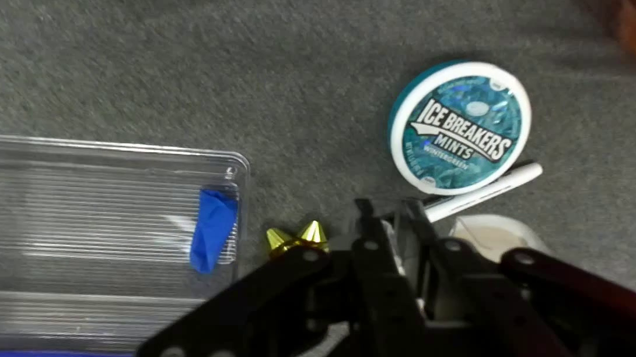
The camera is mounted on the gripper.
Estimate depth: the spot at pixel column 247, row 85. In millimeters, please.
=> 236 mm
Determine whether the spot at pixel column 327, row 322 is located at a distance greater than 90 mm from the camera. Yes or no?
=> yes
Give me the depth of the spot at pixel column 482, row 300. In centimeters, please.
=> 9.5 cm
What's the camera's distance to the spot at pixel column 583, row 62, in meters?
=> 0.246 m
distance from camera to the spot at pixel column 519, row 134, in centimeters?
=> 24.3 cm
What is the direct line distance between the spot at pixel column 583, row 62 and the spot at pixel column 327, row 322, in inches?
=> 8.7 in
